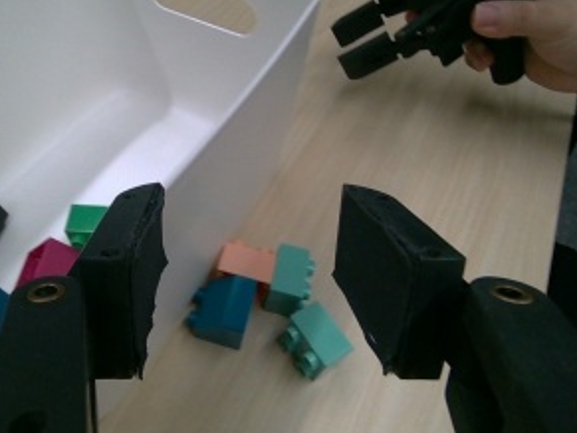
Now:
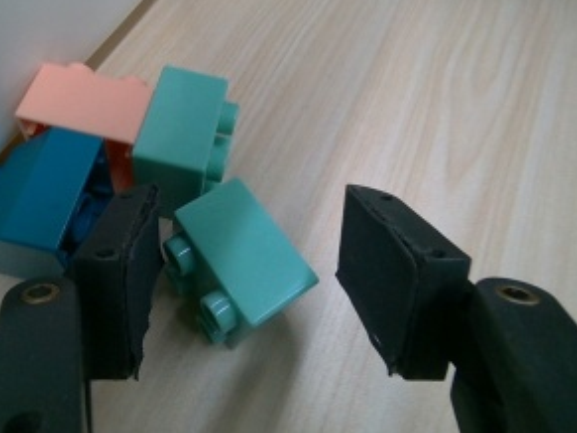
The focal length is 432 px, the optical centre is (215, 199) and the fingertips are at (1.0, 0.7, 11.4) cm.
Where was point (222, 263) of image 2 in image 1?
[312, 338]
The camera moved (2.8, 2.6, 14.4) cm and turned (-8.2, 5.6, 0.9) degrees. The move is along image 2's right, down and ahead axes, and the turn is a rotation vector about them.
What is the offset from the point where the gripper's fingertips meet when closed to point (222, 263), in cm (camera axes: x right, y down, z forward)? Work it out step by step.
In image 1: (312, 338)
Lens distortion: small
Corrected for the turn = (312, 338) rotated by (8.2, -5.6, -0.9) degrees = (267, 269)
Parallax in x = 267 − 222 = 45 px
Pixels from centre = 267 − 215 = 52 px
Depth = (focal length × move right − pixels from centre × move ahead) ÷ parallax = (432 × 2.8 − 52 × 14.4) ÷ 45 = (1209.6 − 748.8) ÷ 45 = 460.8 ÷ 45 = 10.2 cm
Right of the camera = (x − centre x) × depth ÷ focal length = (222 − 215) × 10.2 ÷ 432 = 0.2 cm
Down from the camera = (y − centre y) × depth ÷ focal length = (263 − 199) × 10.2 ÷ 432 = 1.5 cm
Offset = (right, down, depth) − fingertips = (0.2, 1.5, 10.2) − (1.0, 0.7, 11.4) = (-0.8, 0.8, -1.2) cm
Between the fingers? yes
